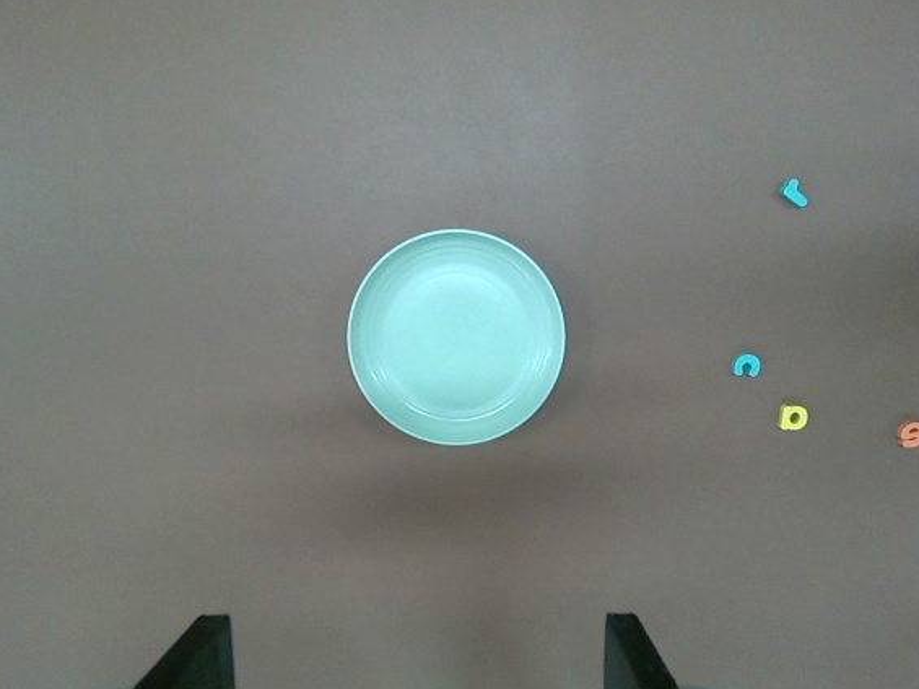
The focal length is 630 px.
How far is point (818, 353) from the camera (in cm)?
59.7
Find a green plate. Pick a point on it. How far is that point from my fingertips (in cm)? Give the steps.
Where the fingertips would meet: pixel (420, 627), depth ≈ 16.4 cm
Green plate: pixel (457, 317), depth ≈ 58.2 cm
Ahead = object depth - fingertip depth = 58.2 - 16.4 = 41.8 cm
Right of the fingertips ≈ 0.8 cm
Down from the fingertips ≈ -12.8 cm
Distance = √(ahead² + right² + down²) = √(41.8² + 0.8² + (-12.8)²) = 43.7 cm
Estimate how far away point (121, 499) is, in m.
0.628
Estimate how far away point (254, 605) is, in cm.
65.4
